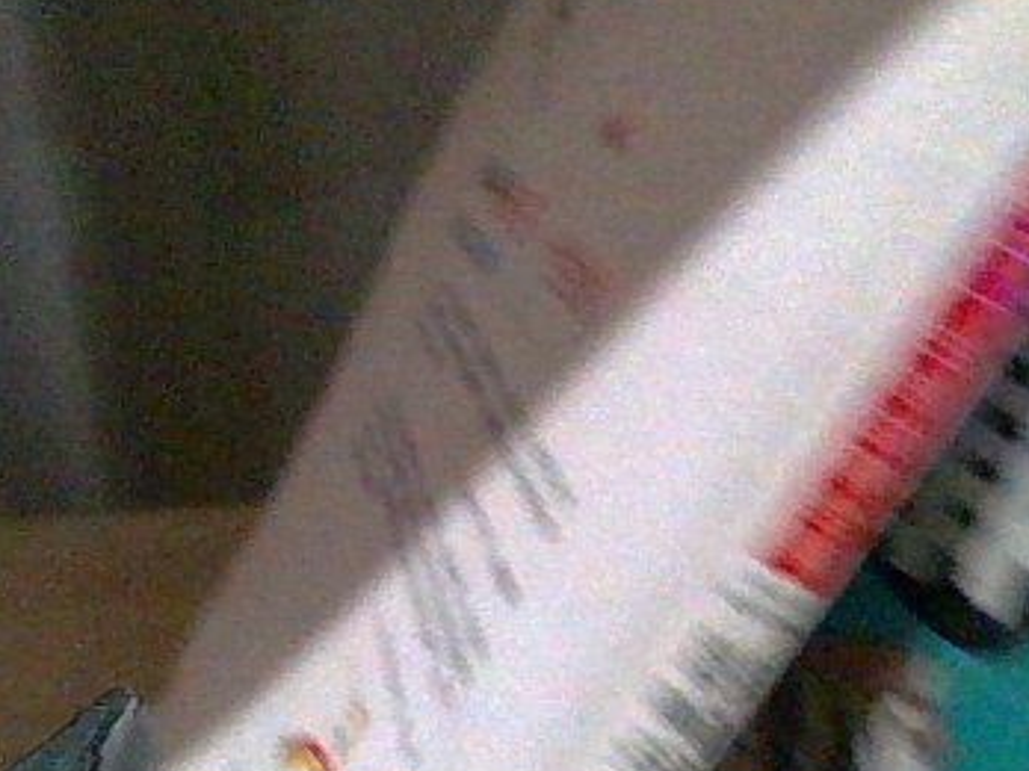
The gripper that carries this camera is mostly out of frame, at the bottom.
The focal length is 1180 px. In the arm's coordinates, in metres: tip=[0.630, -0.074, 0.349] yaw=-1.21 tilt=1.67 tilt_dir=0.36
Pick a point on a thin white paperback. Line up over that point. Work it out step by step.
Thin white paperback: at (752, 453)
Spot straight below the gripper: (616, 749)
Gap right in the picture ~ 0.011 m
Gap up in the picture ~ 0.012 m
Picture right, in the arm's axes = (cos(yaw), sin(yaw)) = (cos(-1.21), sin(-1.21)) = (0.353, -0.936)
Picture up, in the arm's axes = (-sin(yaw), cos(yaw)) = (0.936, 0.353)
Move = gap right * picture right + gap up * picture up = 0.011 * (0.353, -0.936) + 0.012 * (0.936, 0.353) = (0.015, -0.006) m
New position = tip + move = (0.630, -0.074) + (0.015, -0.006) = (0.645, -0.080) m
Length of the move = sqrt(0.015**2 + (-0.006)**2) = 0.016 m
Lined up to begin with (within 0.02 m)? 0.016 < 0.02, so yes
